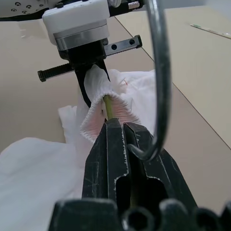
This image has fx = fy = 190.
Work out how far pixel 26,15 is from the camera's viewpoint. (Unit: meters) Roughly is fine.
0.24m from the camera.
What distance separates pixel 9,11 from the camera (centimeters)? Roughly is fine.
Looks like 23cm.
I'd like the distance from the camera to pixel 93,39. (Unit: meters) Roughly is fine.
The camera is 0.14m from pixel 93,39.
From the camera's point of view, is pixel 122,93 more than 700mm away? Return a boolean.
false
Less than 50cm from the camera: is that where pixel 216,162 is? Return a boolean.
true
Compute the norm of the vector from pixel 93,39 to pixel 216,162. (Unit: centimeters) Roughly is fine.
About 27cm apart.
